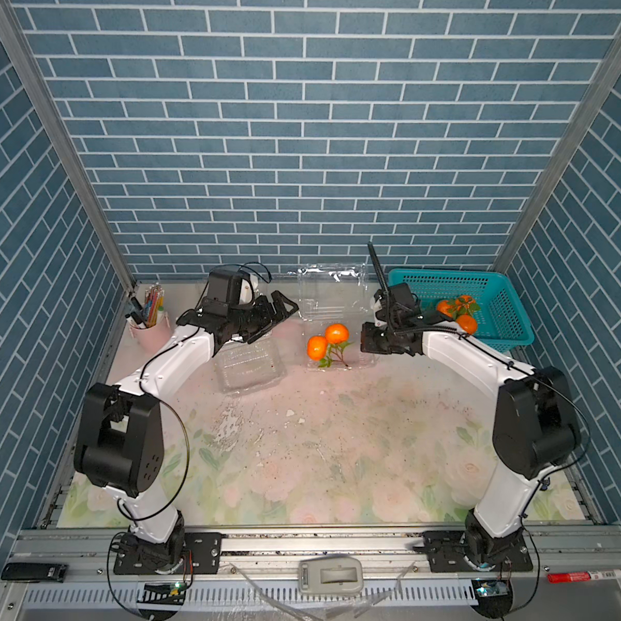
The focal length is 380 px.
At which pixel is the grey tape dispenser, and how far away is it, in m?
(322, 575), 0.705 m
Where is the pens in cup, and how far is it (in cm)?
(144, 315), 100.1 cm
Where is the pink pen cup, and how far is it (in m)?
(147, 338), 1.009 m
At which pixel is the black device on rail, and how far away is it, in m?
(53, 572), 0.704 m
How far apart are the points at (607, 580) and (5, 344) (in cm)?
123.8
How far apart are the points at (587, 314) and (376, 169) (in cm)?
60.2
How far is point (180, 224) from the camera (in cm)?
109.7
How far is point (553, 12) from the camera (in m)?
0.733
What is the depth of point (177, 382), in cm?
56.0
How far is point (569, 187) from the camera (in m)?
0.935
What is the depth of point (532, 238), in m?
1.082
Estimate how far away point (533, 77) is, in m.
0.819
